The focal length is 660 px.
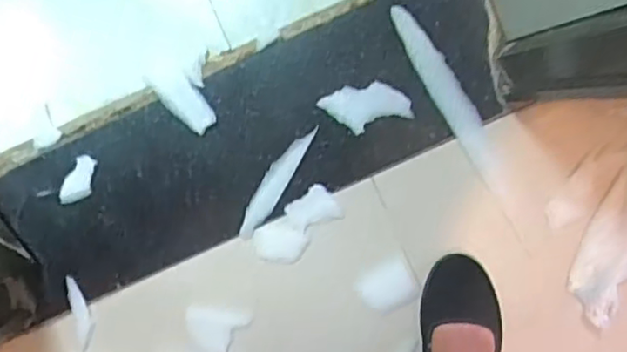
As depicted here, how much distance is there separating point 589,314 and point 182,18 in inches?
21.89

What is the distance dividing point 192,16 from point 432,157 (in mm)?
309

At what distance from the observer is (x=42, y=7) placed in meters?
0.723

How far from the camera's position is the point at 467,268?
2.462ft

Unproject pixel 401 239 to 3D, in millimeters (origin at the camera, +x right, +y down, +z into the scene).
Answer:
(101, 72, 750)

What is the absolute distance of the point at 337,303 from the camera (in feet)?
2.475

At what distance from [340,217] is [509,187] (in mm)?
192

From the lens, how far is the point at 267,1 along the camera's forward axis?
2.387 ft

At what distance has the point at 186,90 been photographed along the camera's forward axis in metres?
0.726

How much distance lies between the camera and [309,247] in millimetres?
745

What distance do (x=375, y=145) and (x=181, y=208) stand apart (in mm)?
230

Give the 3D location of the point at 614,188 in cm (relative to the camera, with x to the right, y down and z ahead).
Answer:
(34.0, 1.4, 74.3)

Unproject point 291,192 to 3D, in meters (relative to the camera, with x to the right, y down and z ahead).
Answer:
(-0.025, 0.018, 0.735)

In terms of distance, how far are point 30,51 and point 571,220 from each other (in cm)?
63.7

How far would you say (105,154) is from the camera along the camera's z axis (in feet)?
2.379

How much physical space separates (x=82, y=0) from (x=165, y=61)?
0.369 feet

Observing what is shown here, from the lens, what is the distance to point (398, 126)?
2.410 ft

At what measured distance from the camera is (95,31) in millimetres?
728
